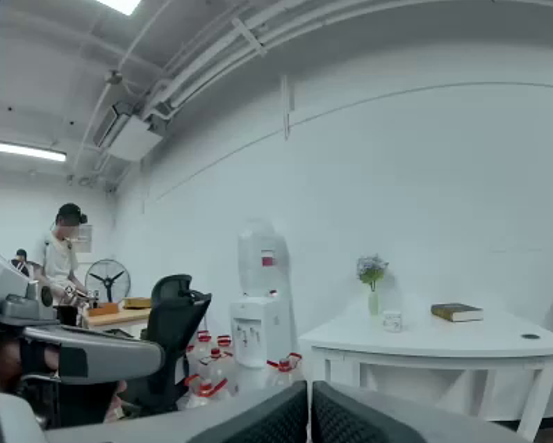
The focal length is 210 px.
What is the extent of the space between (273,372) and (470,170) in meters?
1.674

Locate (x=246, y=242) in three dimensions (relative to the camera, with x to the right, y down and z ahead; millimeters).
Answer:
(-199, 134, 1395)

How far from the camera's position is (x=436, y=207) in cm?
100.6

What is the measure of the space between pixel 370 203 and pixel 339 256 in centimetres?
38.8

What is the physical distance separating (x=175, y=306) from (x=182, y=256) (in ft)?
5.122

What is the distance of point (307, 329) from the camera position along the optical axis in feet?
4.277

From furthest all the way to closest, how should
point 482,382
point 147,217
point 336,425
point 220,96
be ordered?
1. point 147,217
2. point 220,96
3. point 482,382
4. point 336,425

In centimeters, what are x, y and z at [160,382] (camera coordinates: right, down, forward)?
(-70.7, 85.7, 90.6)

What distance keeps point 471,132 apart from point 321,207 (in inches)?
42.96

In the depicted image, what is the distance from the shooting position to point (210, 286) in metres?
2.016

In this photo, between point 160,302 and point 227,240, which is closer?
point 160,302

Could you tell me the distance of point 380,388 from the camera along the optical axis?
0.925m

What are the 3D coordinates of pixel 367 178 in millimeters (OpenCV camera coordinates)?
(572, -297, 1297)

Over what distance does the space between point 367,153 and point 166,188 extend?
2726 mm

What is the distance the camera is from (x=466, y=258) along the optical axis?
84.7cm

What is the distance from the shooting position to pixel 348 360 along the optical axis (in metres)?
0.568

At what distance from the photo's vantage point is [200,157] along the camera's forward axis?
8.343 ft

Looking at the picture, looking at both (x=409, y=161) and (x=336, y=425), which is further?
(x=409, y=161)

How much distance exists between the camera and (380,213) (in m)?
1.197

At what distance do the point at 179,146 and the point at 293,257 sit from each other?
250.7 centimetres

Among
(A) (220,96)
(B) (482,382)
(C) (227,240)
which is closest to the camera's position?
(B) (482,382)

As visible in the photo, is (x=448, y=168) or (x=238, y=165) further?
(x=238, y=165)

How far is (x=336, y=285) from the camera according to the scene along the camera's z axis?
125.5 cm
